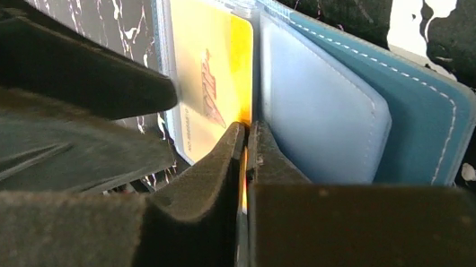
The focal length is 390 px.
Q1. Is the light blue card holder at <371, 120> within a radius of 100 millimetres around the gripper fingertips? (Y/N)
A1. Y

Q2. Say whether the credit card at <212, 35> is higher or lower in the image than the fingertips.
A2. higher

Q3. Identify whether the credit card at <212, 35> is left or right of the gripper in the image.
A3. left

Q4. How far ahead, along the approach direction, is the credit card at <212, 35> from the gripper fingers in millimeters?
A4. 29

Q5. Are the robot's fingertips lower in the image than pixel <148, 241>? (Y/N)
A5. N

